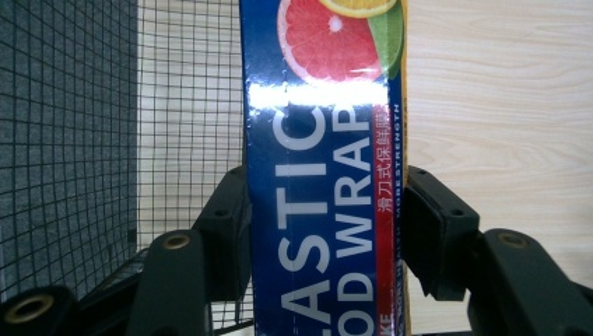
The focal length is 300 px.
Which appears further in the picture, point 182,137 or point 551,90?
point 551,90

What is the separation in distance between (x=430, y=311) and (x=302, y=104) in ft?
1.450

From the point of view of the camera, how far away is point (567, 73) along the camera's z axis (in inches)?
16.72

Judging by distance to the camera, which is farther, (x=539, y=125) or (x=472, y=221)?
(x=539, y=125)

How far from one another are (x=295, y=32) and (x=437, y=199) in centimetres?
5.7

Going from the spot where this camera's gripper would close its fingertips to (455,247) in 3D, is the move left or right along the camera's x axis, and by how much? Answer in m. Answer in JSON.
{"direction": "right", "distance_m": 0.028}

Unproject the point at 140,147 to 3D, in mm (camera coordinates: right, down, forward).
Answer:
(-184, -24, 357)

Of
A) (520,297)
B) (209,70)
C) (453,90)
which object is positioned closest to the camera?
(520,297)

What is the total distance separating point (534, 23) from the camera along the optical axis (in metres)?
0.412

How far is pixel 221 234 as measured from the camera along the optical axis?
0.231ft

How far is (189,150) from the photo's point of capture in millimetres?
365

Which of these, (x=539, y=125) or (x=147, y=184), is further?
(x=539, y=125)

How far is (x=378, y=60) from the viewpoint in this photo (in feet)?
0.261

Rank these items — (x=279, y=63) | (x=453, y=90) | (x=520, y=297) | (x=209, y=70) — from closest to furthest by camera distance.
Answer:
(x=520, y=297) < (x=279, y=63) < (x=209, y=70) < (x=453, y=90)

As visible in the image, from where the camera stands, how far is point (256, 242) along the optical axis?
3.27 inches

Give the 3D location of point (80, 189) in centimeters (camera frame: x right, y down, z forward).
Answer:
(-70.8, 7.0, 98.6)

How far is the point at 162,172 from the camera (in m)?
0.363

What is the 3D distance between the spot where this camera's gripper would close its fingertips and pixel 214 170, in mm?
279

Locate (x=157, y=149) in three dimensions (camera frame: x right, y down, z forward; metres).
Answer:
(-0.166, -0.023, 0.359)

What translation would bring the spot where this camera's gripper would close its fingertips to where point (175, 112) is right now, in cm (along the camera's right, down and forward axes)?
(-15.3, -7.3, 24.5)

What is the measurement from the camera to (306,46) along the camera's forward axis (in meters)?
0.080

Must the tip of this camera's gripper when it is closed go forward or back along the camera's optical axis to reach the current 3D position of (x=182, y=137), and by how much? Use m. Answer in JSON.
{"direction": "forward", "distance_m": 0.249}

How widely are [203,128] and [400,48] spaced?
0.318 meters

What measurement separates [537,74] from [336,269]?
49.2 cm

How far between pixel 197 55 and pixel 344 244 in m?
0.340

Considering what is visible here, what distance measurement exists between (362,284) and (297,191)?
3.1 centimetres

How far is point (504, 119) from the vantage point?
41.5cm
